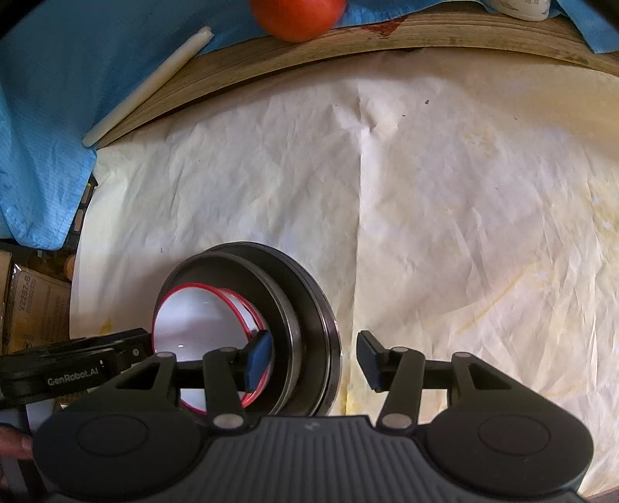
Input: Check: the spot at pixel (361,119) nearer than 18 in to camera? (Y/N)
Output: Y.
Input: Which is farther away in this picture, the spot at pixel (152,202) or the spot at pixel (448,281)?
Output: The spot at pixel (152,202) is deeper.
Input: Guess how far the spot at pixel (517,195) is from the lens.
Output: 6.5 in.
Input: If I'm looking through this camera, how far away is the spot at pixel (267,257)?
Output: 7.3 in or so.
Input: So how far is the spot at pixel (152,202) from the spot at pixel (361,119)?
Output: My estimate is 10.2 in.
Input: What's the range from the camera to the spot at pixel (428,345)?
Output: The depth is 7.0 in.
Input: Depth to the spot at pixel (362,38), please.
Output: About 6.2 in from the camera.
